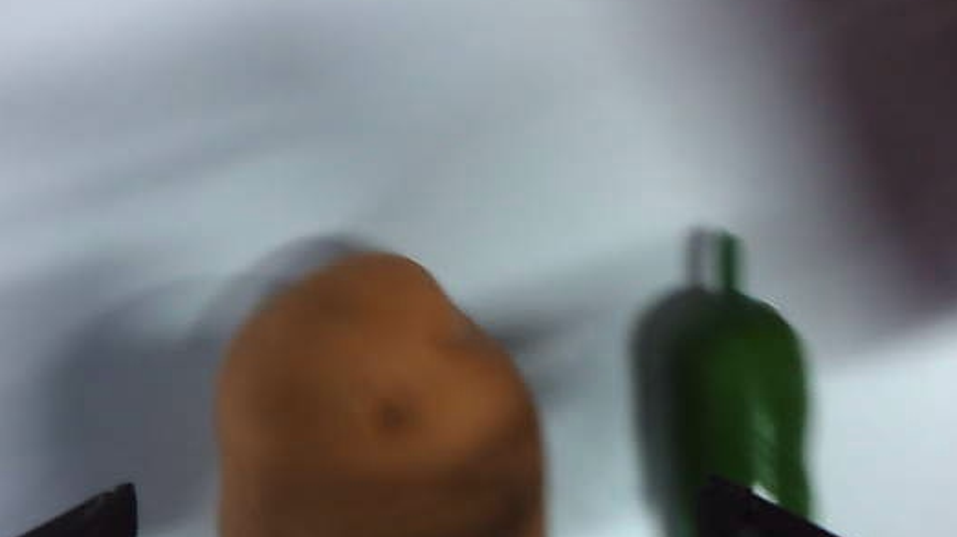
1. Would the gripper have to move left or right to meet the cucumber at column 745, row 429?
Right.
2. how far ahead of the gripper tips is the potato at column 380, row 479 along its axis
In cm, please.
1.9cm.
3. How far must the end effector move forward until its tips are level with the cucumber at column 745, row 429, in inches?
2.3in.
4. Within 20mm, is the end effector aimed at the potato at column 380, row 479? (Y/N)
Y.
